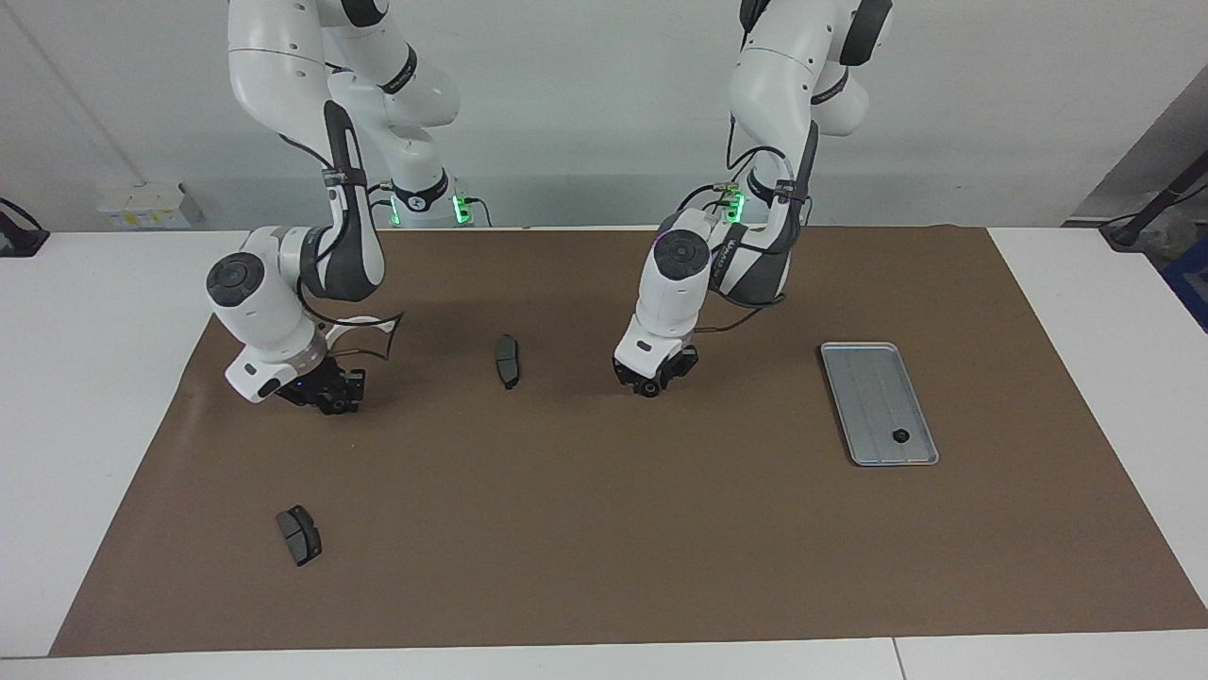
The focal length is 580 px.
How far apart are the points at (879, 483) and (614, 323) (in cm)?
52.3
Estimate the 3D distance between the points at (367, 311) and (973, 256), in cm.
123.5
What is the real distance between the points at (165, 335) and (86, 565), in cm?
41.1
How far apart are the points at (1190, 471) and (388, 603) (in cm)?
128.3
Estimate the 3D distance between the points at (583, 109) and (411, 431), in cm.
115.6
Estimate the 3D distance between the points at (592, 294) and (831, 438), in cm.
50.8
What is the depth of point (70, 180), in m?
1.82
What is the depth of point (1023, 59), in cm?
164.5
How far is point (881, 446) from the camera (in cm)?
95.1
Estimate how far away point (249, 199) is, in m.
1.91
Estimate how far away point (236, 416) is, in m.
0.96
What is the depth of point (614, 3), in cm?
147.2
